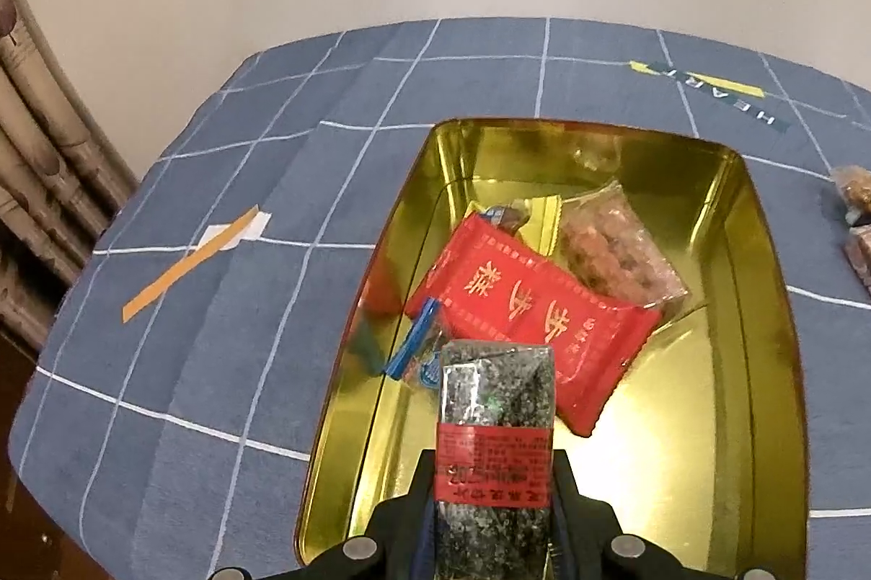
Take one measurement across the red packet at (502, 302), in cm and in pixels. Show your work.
True span ≈ 10.3 cm
Edge pixels: (435, 261), (622, 376)
Apparent span = √((622 − 435)² + (376 − 261)²) = 220 px
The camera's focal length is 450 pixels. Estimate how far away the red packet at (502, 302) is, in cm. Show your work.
Distance from the camera = focal length × true span ÷ apparent span = 450 × 10.3 ÷ 220 = 21.1 cm
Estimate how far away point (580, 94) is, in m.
0.31
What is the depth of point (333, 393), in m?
0.15
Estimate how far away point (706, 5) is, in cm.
33.4
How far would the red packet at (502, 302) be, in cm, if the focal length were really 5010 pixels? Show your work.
Distance from the camera = focal length × true span ÷ apparent span = 5010 × 10.3 ÷ 220 = 234.6 cm
